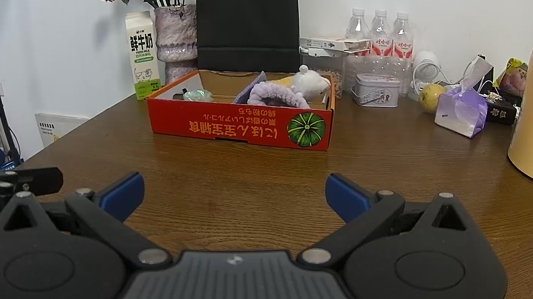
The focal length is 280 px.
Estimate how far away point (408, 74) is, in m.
0.641
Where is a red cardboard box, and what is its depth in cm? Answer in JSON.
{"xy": [238, 129], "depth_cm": 46.3}
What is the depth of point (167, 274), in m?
0.048
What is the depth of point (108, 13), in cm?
86.2
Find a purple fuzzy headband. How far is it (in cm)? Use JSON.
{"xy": [274, 96], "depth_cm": 43.6}
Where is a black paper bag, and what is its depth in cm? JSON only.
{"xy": [248, 15], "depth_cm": 63.9}
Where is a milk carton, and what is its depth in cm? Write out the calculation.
Position in the image: (143, 60)
Endpoints: (129, 57), (156, 53)
Apparent span = sqrt((156 - 129)^2 + (57 - 53)^2) = 27 px
True span: about 7.2 cm
Distance from the camera = focal length * true span / apparent span = 280 * 7.2 / 27 = 74.7 cm
